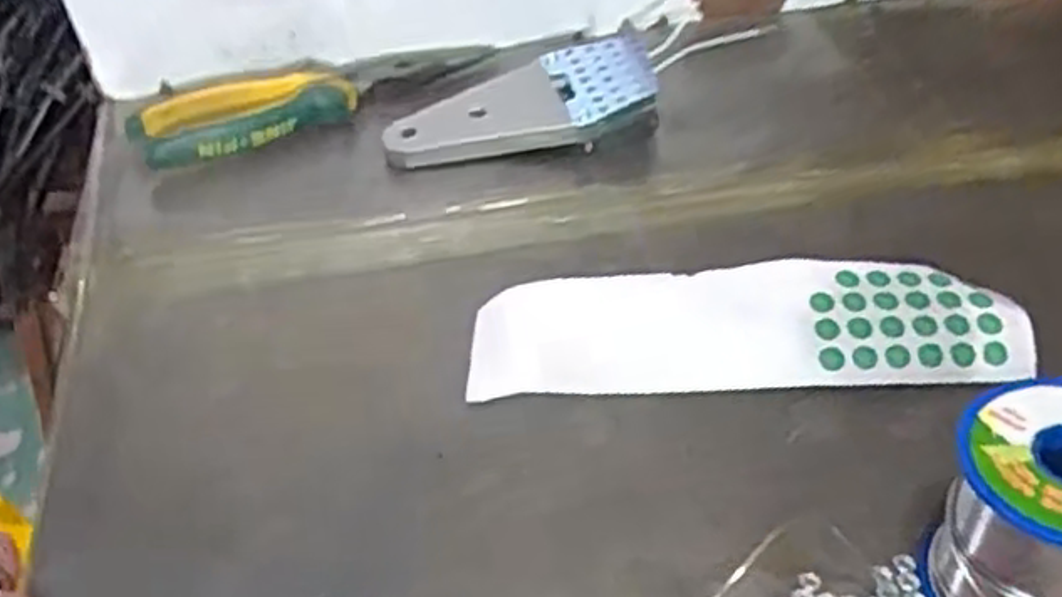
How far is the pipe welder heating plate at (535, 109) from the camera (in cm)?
55.0
